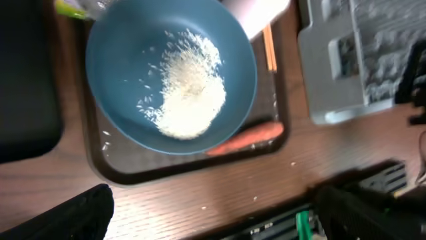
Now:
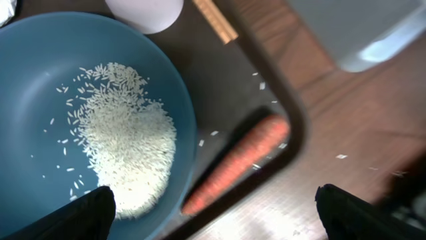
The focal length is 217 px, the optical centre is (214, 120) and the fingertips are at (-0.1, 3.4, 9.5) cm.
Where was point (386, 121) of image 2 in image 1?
[318, 155]
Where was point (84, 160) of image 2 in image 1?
[160, 86]
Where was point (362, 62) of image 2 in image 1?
[324, 119]
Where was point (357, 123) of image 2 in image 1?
[306, 149]
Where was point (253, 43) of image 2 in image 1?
[283, 78]
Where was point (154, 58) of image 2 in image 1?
[242, 55]
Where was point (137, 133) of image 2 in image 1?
[204, 88]
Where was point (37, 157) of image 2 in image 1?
[132, 63]
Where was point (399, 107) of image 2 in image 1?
[326, 151]
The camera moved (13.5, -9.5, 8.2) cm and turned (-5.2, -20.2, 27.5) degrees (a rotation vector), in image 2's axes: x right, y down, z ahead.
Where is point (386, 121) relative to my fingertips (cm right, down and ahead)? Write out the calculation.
Same point in image 1: (318, 155)
Lens distortion: small
Without the rotation = (318, 155) rotated by (5.2, 20.2, -27.5) degrees = (435, 54)
Shift in y = 54 - 121 = -67 px
Pixels from centre = 54 - 120 = -66 px
Depth = (focal length × move down - pixels from centre × move ahead) / shift = (217 × (-9.5) - (-66) × 8.2) / (-67) = (-2061.5 - (-541.2)) / (-67) = -1520.3 / (-67) = 22.7 cm
Right of the camera ≈ 18.2 cm
Down from the camera ≈ 0.0 cm
From the fingertips = (right, down, depth) - fingertips = (18.2, 0.0, 22.7) - (-0.1, 3.4, 9.5) = (18.3, -3.4, 13.2) cm
Between the fingers? no
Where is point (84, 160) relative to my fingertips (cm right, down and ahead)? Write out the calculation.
Same point in image 1: (160, 86)
Lens distortion: small
Without the rotation = (160, 86) rotated by (5.2, 20.2, -27.5) degrees = (221, 78)
Shift in x = 221 - 84 = 137 px
Pixels from centre = 221 - 214 = 7 px
Depth = (focal length × move right - pixels from centre × move ahead) / shift = (217 × 13.5 - 7 × 8.2) / 137 = (2929.5 - 57.4) / 137 = 2872.1 / 137 = 21.0 cm
Right of the camera = (x - centre x) × depth / focal length = (84 - 214) × 21.0 / 217 = -12.6 cm
Down from the camera = (y - centre y) × depth / focal length = (160 - 120) × 21.0 / 217 = 3.9 cm
From the fingertips = (right, down, depth) - fingertips = (-12.6, 3.9, 21.0) - (-0.1, 3.4, 9.5) = (-12.5, 0.5, 11.5) cm
Between the fingers? no
